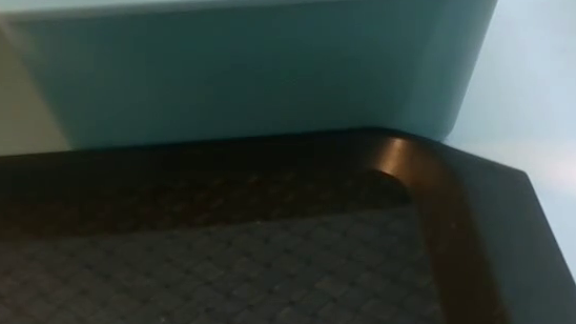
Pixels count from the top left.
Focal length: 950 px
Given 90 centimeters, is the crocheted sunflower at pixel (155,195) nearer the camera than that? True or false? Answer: I can't answer that: there isn't a crocheted sunflower in the photo.
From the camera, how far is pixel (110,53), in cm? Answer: 36.4 centimeters
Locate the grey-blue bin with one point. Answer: (248,49)
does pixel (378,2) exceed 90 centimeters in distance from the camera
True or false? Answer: False
